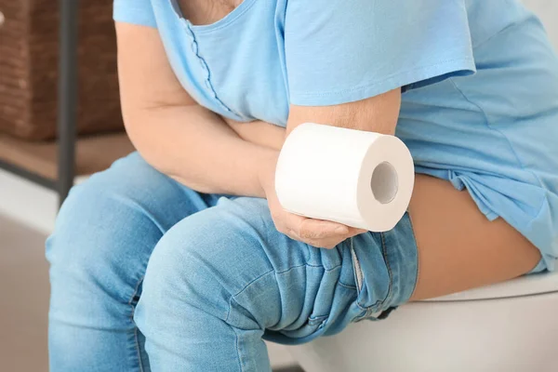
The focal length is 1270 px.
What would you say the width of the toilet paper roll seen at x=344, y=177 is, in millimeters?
85 mm.
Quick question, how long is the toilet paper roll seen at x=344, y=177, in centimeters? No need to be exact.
12 cm.
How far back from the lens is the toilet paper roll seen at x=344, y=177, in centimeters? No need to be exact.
114 cm.
